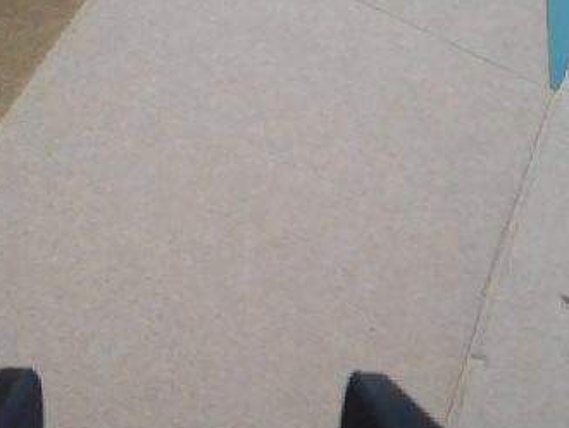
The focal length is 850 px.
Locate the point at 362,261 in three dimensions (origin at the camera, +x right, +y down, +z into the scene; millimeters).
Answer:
(28, 17, 319)

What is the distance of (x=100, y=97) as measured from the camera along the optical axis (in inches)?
13.64

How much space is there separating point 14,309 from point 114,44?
5.13 inches

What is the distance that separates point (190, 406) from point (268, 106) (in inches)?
5.15

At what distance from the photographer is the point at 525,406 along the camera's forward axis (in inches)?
11.68

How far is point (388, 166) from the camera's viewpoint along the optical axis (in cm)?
34.2

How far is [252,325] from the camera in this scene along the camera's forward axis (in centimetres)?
30.2

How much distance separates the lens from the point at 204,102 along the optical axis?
13.84 inches

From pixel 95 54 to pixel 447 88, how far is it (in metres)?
0.148

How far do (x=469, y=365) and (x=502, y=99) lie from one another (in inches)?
4.65

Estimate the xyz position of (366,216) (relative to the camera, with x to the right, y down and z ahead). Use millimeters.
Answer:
(31, 1, 329)

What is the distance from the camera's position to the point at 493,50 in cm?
37.6

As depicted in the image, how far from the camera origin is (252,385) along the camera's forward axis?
0.291 metres

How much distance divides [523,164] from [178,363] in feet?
0.513

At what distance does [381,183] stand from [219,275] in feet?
0.245

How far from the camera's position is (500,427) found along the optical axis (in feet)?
0.960

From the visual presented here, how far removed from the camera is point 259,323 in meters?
0.303

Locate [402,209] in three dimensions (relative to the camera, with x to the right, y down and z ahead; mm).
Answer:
(44, -2, 332)
